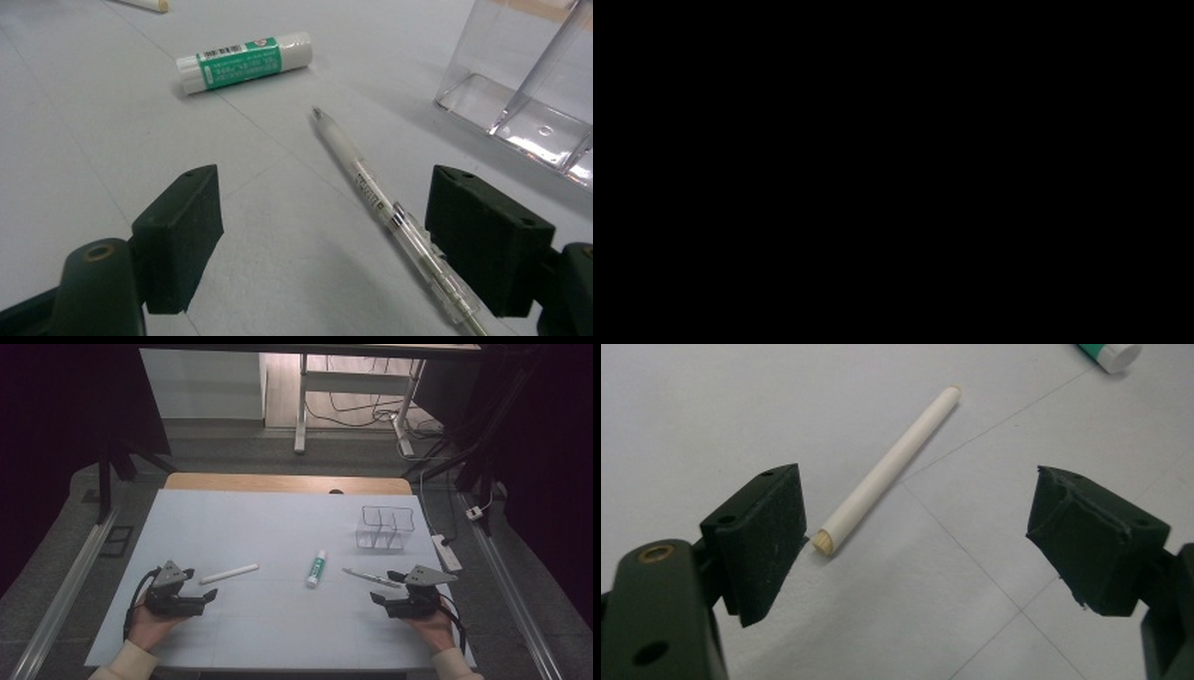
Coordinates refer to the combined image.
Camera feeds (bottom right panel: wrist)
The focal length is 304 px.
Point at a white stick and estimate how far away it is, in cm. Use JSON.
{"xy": [888, 470], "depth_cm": 16.9}
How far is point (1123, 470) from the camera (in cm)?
18.6
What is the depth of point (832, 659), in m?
0.126
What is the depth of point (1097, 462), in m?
0.189
